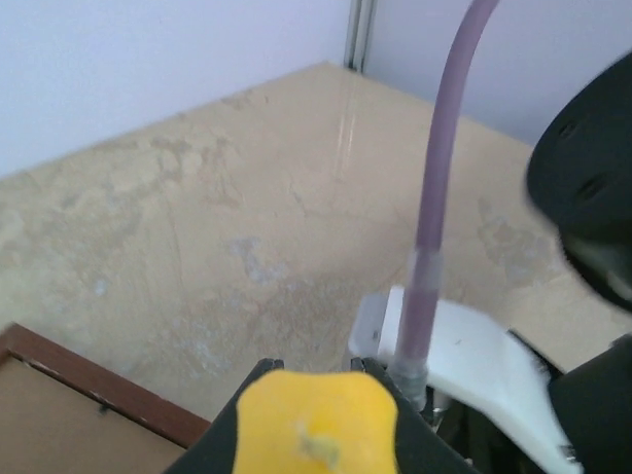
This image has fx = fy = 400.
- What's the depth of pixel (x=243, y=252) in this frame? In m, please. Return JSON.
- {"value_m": 0.335}
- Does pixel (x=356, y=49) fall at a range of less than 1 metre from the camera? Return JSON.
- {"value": true}
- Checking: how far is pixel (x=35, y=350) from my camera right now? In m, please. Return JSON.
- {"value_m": 0.247}
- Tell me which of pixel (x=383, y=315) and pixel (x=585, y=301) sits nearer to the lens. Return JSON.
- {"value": "pixel (x=383, y=315)"}
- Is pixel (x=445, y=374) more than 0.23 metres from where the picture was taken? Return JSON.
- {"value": false}
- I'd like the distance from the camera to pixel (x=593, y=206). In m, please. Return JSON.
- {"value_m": 0.082}
